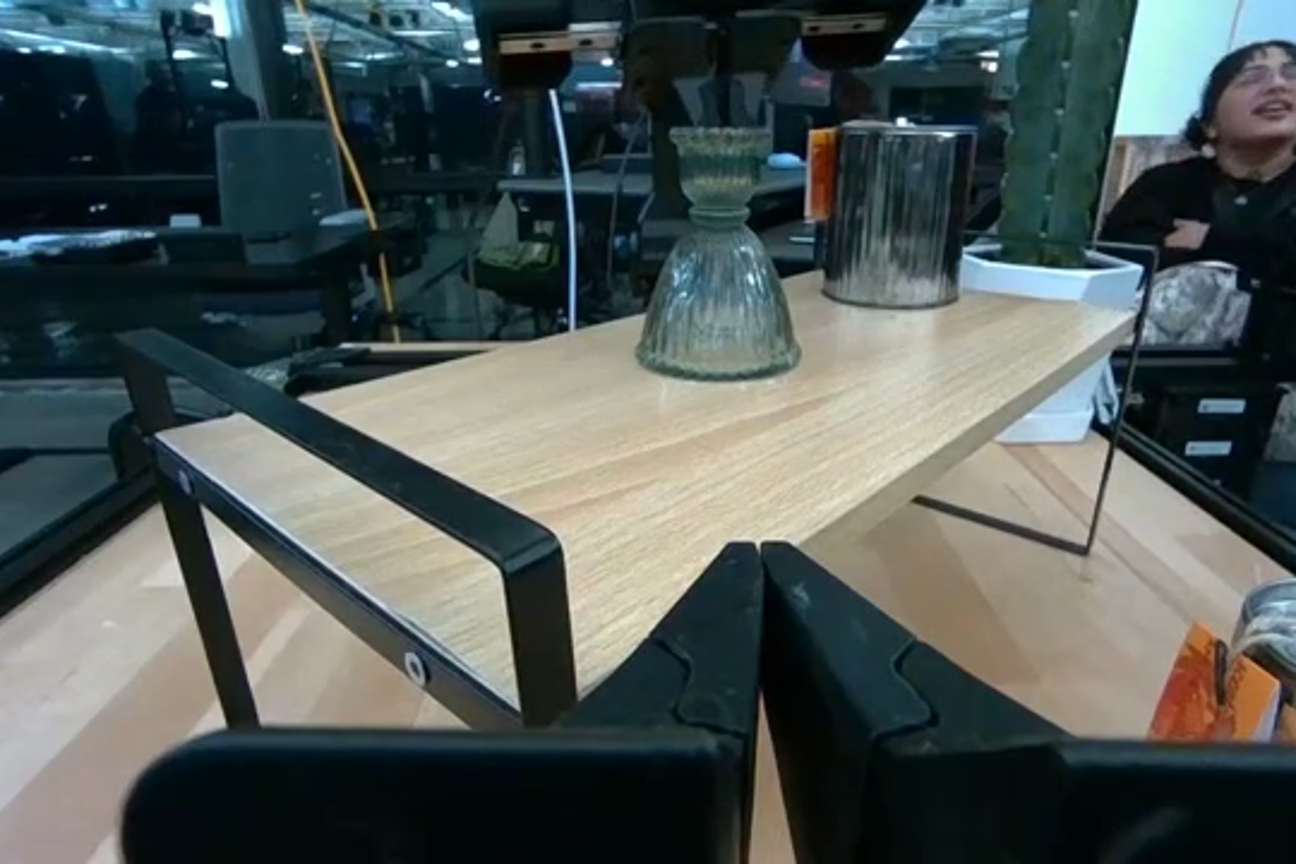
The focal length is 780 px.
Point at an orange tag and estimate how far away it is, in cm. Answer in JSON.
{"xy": [1220, 694], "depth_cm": 25.0}
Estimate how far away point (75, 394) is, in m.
2.404
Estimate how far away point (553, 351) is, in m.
0.327
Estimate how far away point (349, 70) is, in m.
2.532
